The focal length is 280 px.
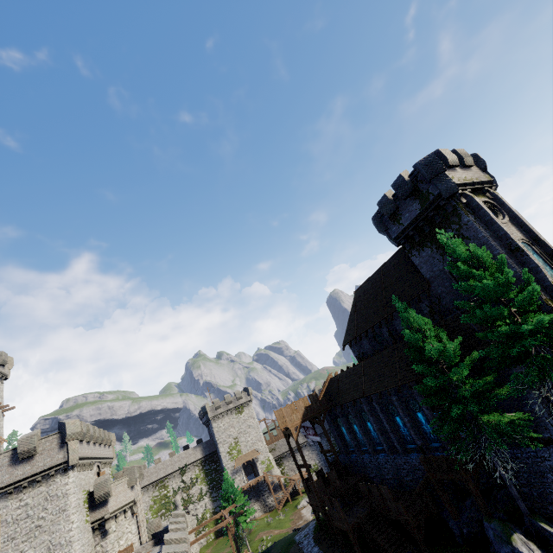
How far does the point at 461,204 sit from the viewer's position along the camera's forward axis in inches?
830

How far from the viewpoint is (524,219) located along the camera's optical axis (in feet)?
69.7

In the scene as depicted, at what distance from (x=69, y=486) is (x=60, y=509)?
1.68m

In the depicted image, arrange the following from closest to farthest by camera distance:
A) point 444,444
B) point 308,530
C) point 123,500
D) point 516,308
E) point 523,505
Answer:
point 516,308
point 523,505
point 444,444
point 123,500
point 308,530

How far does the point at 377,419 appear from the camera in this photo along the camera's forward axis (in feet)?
96.1

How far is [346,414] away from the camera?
33.9m

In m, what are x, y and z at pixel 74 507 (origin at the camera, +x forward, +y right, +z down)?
(25.39, -18.53, 21.22)

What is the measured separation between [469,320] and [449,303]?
27.1 ft

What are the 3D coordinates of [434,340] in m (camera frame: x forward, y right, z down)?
(18.19, 10.37, 4.23)

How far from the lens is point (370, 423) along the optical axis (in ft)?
100

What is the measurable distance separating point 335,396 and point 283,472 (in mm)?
38181

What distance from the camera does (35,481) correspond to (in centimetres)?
2538

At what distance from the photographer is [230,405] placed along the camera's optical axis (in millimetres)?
62406

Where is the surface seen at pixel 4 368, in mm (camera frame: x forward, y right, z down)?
(40250, -39558, 13396)

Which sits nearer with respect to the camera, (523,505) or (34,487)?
(523,505)

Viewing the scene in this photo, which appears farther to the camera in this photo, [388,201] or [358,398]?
[358,398]

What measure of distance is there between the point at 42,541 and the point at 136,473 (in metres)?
9.34

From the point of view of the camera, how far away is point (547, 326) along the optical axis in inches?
507

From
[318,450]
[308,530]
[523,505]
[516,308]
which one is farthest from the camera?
[318,450]

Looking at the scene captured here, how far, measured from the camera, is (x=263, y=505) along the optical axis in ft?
180

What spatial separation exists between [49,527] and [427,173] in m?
43.5

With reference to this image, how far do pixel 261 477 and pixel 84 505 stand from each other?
3730cm

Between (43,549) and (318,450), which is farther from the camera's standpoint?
(318,450)
